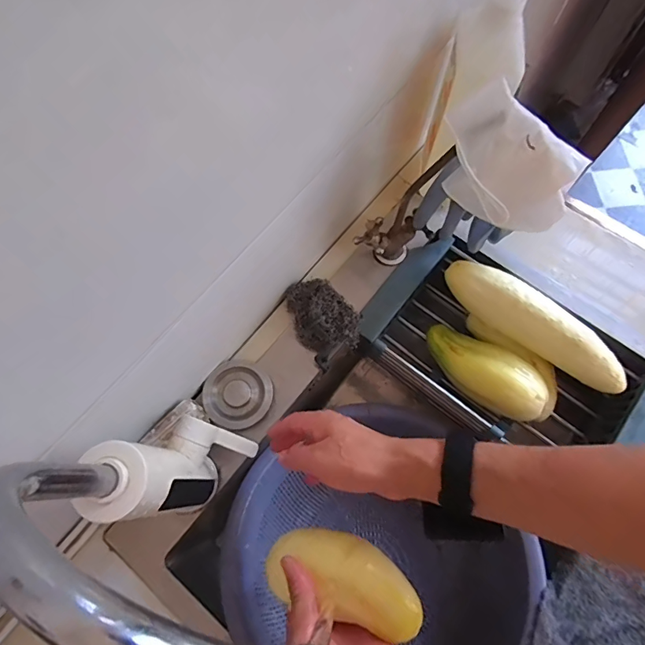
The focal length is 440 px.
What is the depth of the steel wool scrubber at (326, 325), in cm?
55.8
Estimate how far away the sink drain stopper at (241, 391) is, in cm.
53.9
